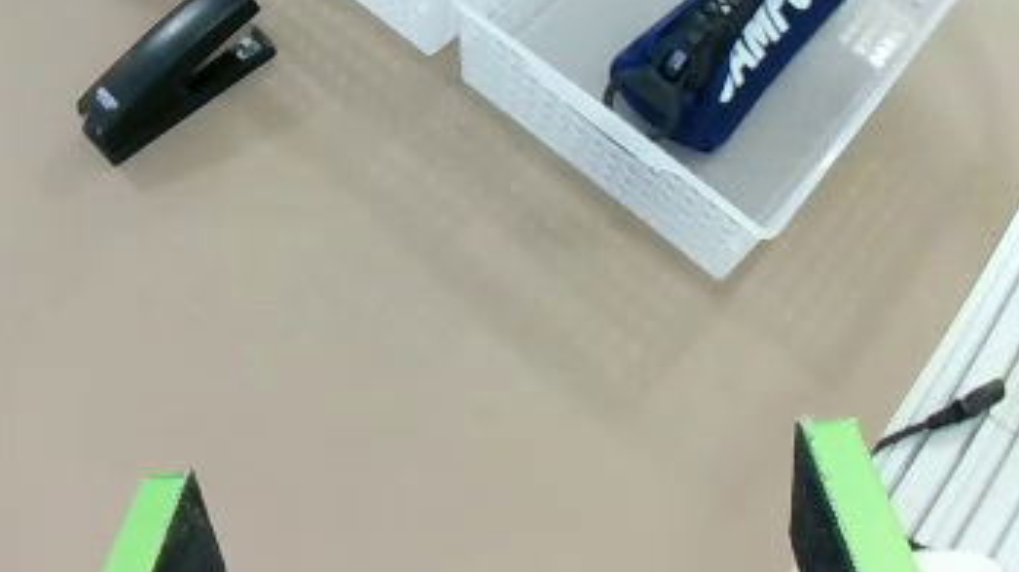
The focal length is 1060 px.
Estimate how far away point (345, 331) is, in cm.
53.8
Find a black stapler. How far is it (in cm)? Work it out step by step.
Pixel: (200, 48)
Opposite edges: (92, 138), (256, 7)
Apparent size = sqrt((256 - 92)^2 + (138 - 7)^2) = 210 px
Physical size ≈ 11.5 cm
Distance = focal length * physical size / apparent size = 1060 * 11.5 / 210 = 58.0 cm
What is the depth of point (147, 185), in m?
0.57
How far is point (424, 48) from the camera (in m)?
0.62
